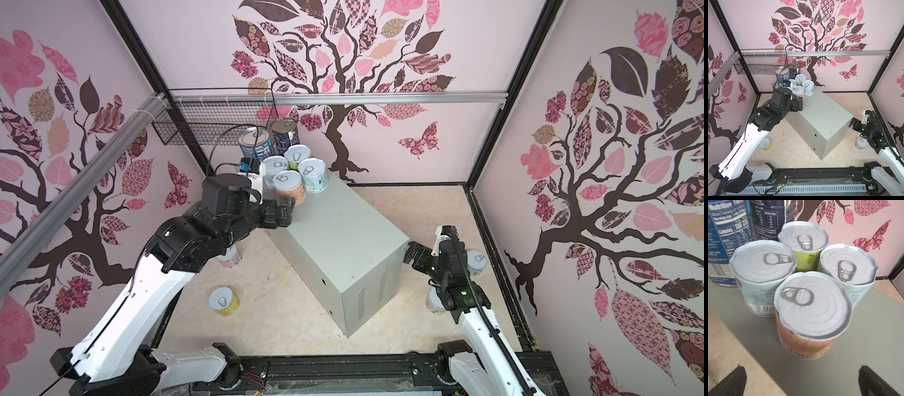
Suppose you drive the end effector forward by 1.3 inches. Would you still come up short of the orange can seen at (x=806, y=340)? no
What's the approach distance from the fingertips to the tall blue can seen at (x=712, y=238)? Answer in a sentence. The approach depth from the fingertips to the tall blue can seen at (x=712, y=238) is about 3.3 inches.
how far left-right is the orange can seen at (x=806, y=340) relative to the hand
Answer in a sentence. Lining my fingers up with the orange can seen at (x=806, y=340) takes a sideways move of 0.2 inches to the right.
